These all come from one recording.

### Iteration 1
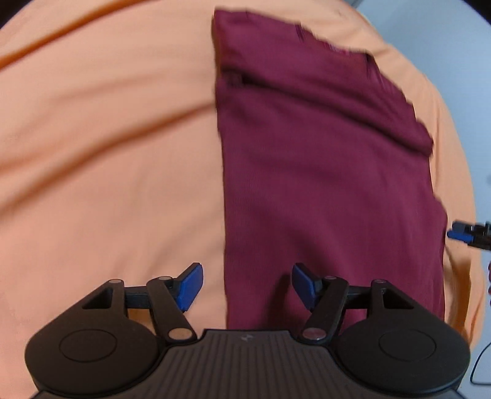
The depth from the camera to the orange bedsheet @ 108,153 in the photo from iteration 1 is 15 cm.

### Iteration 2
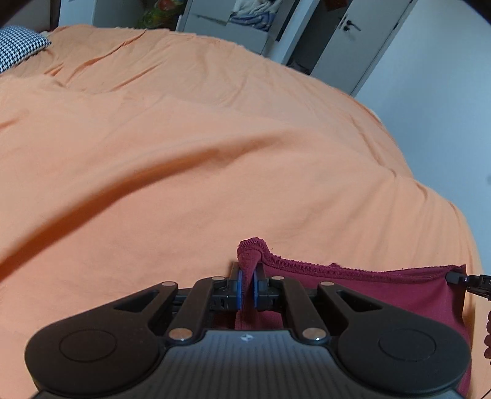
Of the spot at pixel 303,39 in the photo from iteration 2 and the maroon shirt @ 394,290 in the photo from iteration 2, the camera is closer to the maroon shirt @ 394,290 in the photo from iteration 2.

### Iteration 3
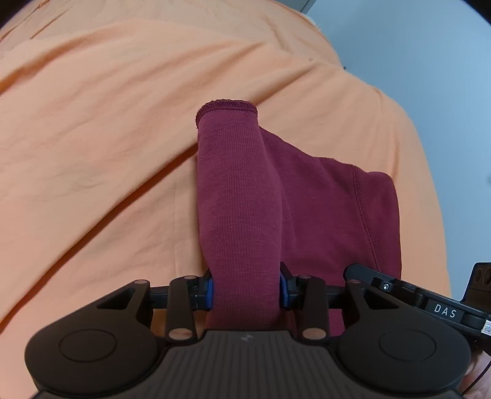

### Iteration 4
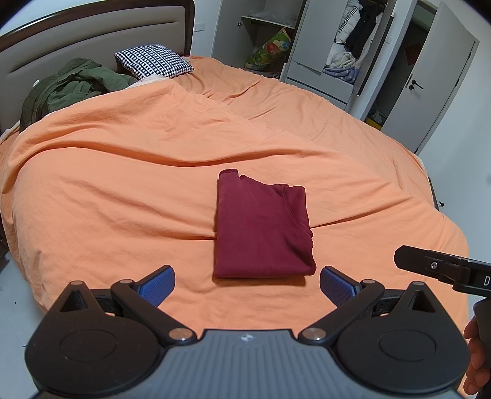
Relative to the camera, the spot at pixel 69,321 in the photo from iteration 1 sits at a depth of 5 cm.
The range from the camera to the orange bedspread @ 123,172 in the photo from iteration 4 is 44 cm.
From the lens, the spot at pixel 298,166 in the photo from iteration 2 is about 30 cm away.
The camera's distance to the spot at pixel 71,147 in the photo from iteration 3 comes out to 16 cm.
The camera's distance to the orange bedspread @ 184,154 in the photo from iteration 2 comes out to 22 cm.
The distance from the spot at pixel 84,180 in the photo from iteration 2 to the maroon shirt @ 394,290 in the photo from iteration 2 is 32 cm.
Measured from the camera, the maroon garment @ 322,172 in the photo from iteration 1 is 21 cm away.
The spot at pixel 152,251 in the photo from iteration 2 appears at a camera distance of 17 cm.
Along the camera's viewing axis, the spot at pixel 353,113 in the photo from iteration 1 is 25 cm out.
